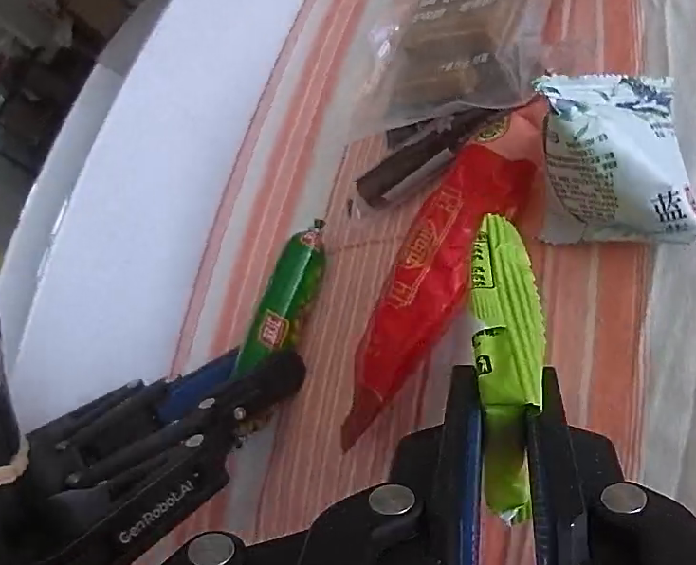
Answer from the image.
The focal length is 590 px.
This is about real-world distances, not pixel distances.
Measured point to point, pixel [65, 289] and pixel [91, 23] are 417.4 cm apart.
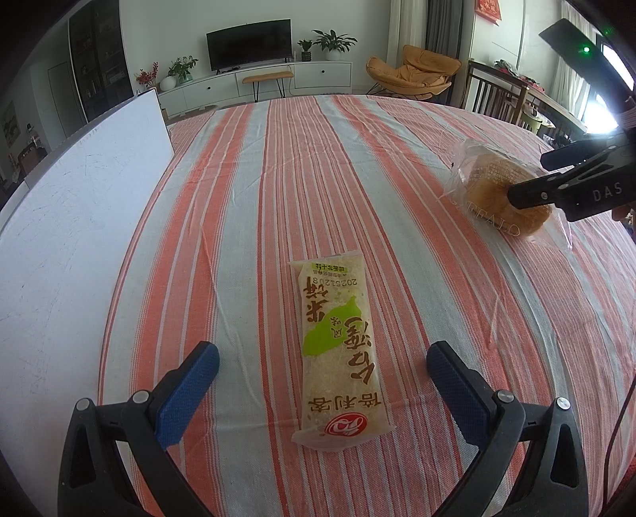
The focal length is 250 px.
Measured point to point, pixel [326, 411] and pixel [409, 205] are 15.6 cm apart.
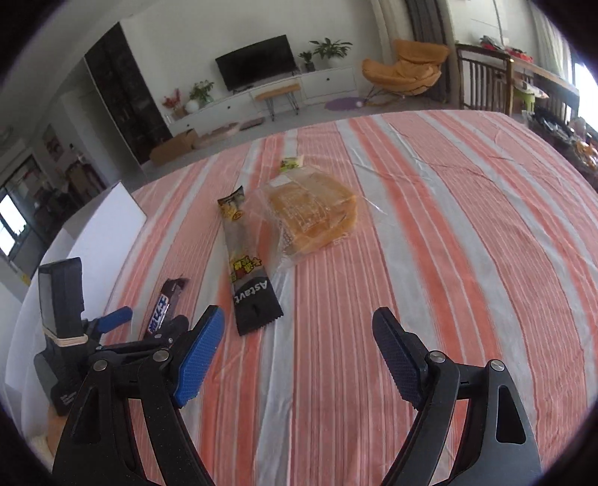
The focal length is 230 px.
Measured point to point, pixel [365, 140] and pixel [152, 100] are 320.4 cm apart.
